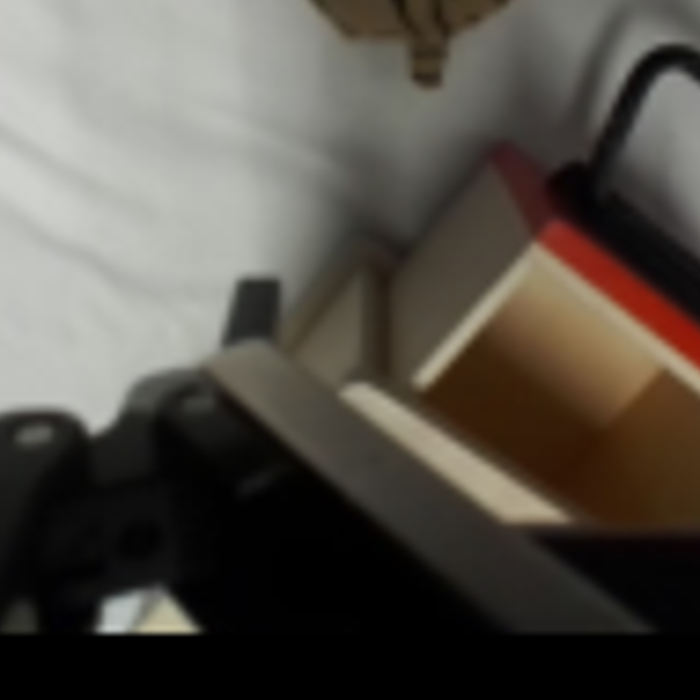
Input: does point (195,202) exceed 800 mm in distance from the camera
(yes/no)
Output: No
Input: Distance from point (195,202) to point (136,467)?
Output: Roughly 251 mm
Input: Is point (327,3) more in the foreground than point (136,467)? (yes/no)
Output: No
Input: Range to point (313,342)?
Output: Roughly 349 mm
